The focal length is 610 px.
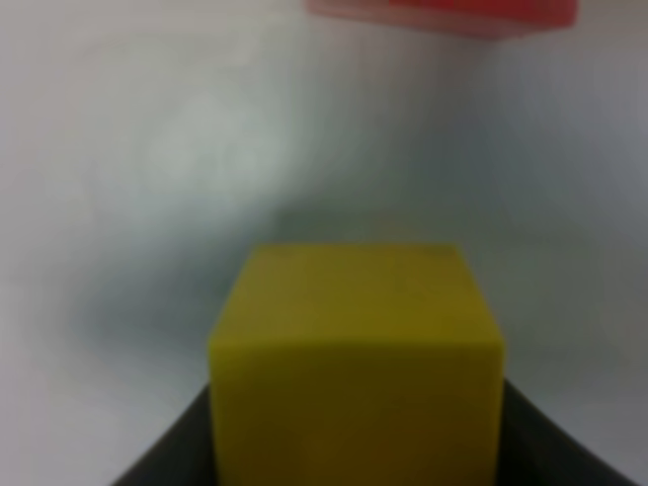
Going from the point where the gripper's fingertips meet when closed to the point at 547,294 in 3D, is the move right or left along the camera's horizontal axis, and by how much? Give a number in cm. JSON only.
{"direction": "right", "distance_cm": 4.7}

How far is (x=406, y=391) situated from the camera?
3.49 inches

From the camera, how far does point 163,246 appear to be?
0.464 ft

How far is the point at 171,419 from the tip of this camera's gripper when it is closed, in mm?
54

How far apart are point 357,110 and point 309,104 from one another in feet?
0.035

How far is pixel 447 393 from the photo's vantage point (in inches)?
3.49

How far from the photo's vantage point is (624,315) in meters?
0.141

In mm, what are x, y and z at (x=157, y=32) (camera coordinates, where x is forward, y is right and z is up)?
(131, -35, 46)

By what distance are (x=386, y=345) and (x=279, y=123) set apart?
0.065 meters

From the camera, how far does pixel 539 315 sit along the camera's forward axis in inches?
5.59

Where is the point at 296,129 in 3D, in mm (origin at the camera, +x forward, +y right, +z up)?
(134, -6, 26)

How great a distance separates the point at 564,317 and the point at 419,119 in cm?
5.7

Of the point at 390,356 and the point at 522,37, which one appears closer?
the point at 390,356

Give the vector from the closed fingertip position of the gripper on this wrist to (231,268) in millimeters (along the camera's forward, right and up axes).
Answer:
(22, -26, 26)

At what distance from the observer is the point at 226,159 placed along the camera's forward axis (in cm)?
13.6

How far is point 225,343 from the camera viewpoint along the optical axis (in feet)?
0.288

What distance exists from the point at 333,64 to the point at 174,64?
0.034 m

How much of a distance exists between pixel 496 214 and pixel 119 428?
0.089 m

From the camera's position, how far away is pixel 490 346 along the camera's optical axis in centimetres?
8.7

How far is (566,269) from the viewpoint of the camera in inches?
5.49

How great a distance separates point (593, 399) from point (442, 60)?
7.3 cm

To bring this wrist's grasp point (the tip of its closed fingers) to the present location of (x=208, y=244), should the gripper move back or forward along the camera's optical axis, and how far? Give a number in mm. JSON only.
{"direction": "forward", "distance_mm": 21}

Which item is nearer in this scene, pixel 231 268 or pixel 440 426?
pixel 440 426

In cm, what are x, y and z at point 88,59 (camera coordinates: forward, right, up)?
(13.3, -5.0, 4.0)

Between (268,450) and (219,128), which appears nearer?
(268,450)
